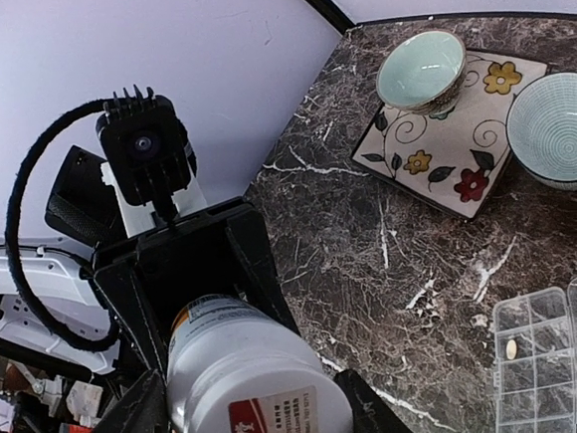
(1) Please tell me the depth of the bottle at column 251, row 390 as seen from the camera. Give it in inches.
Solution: About 2.6 inches from the camera.
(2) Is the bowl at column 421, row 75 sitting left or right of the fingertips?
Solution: Pretty sure it's right.
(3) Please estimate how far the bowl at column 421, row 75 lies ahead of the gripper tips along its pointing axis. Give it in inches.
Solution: That'd be 13.1 inches.
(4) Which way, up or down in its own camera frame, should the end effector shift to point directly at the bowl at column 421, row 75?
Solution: Up, in the camera frame.
